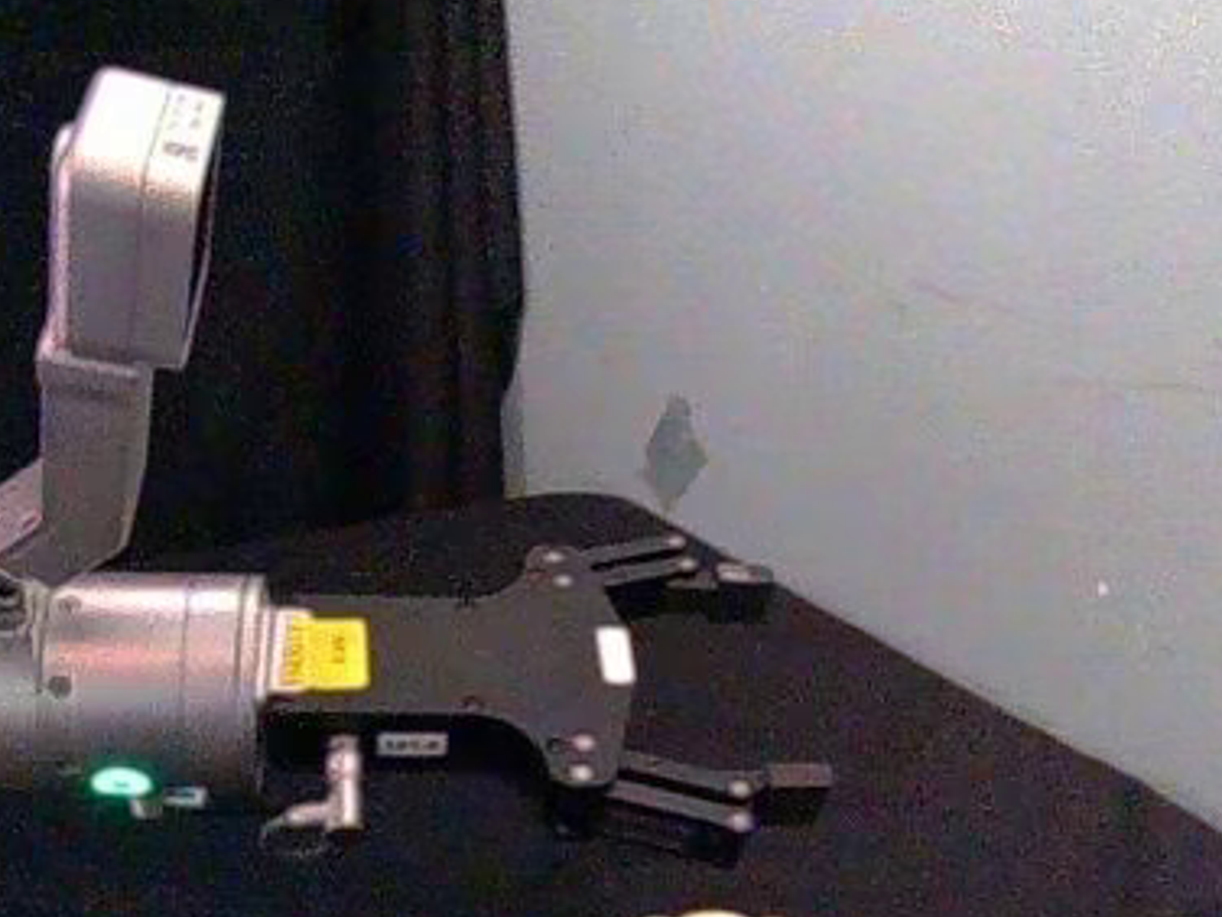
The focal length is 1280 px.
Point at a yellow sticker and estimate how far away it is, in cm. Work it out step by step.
Location: (320, 658)
Edges: (281, 651), (368, 651)
Size in the image = 368 - 281 = 87 px
Real size ≈ 2.2 cm
Depth = focal length · real size / size in the image = 1280 · 2.2 / 87 = 32.4 cm
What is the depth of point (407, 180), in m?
0.88
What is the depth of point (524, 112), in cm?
88.0
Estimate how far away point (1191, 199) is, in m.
0.48
